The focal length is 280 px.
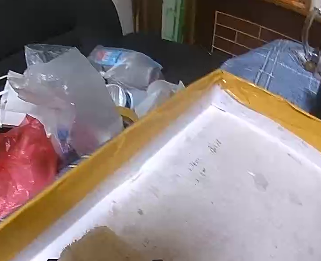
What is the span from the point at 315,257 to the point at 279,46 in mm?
499

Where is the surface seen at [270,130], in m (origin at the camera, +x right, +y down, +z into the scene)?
(0.114, -0.005, 0.271)

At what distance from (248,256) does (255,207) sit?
0.139ft

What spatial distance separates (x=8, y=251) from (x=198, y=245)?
0.372 ft

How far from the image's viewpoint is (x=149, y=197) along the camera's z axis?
0.18 m

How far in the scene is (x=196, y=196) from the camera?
7.65 inches

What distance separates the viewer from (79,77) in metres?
0.54

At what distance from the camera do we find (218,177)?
21.3cm

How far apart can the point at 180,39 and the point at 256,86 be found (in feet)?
3.55

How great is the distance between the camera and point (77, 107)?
0.51m

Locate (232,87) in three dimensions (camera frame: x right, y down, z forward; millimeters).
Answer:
(74, -46, 279)

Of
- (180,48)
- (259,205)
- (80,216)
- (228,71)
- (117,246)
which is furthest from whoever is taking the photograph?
(180,48)

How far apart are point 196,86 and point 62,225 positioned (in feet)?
0.54

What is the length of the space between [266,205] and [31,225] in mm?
168

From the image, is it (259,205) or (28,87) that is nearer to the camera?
(259,205)

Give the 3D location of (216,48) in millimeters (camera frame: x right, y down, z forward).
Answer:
(239, -347, 1117)

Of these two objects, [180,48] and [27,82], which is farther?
[180,48]

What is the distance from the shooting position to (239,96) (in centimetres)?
28.0

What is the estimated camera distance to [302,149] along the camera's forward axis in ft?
0.84

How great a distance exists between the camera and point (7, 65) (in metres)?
0.73

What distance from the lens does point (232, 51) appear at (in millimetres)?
1068

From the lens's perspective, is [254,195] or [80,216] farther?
[254,195]

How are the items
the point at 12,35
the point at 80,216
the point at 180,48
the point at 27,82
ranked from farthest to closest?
the point at 180,48, the point at 12,35, the point at 27,82, the point at 80,216
